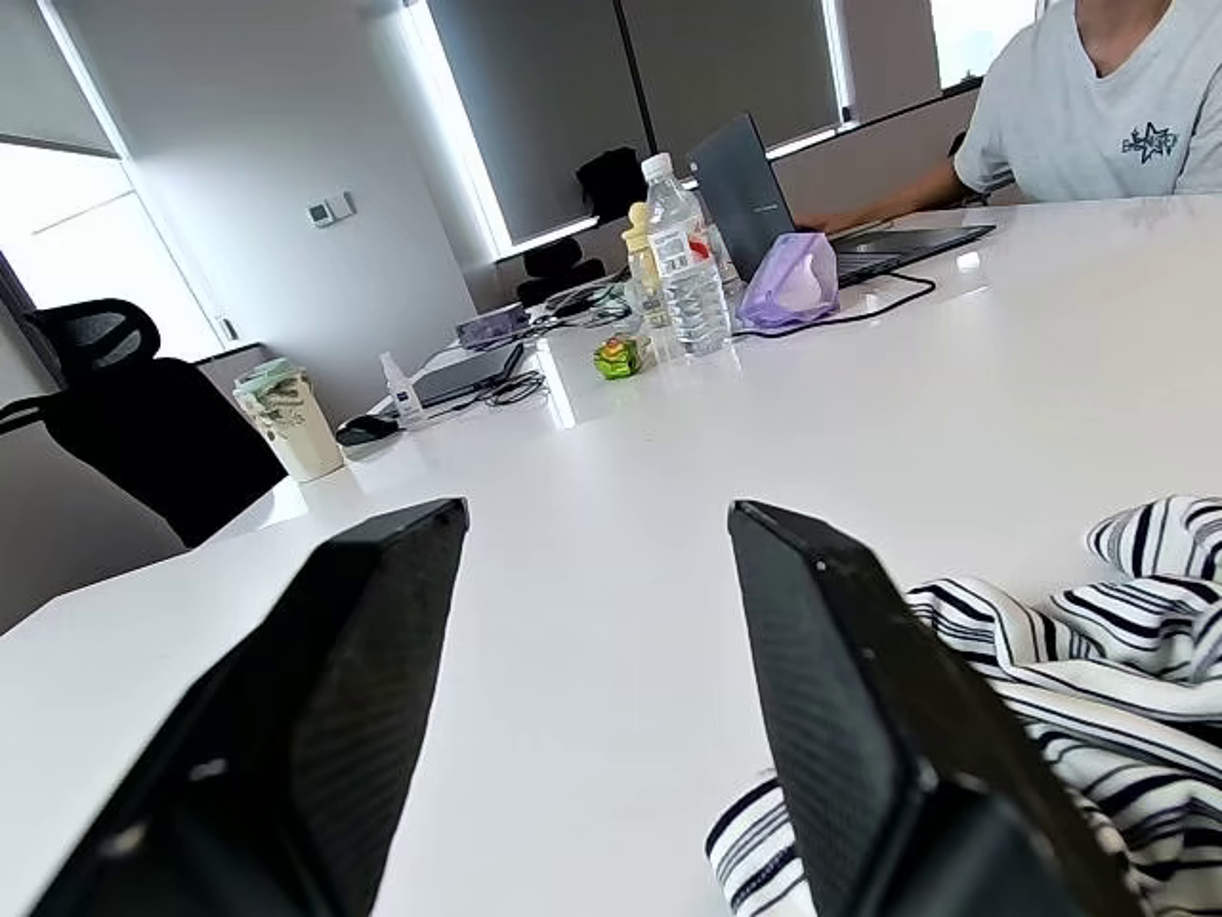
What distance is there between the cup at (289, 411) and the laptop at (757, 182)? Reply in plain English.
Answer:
The vector from the cup at (289, 411) to the laptop at (757, 182) has a length of 0.693 m.
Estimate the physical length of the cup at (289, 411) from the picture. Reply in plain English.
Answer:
The true length of the cup at (289, 411), not its pixel size, is 0.157 m.
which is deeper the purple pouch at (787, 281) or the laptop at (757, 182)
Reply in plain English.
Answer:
In terms of distance to the camera, between the purple pouch at (787, 281) and the laptop at (757, 182) the larger belongs to the laptop.
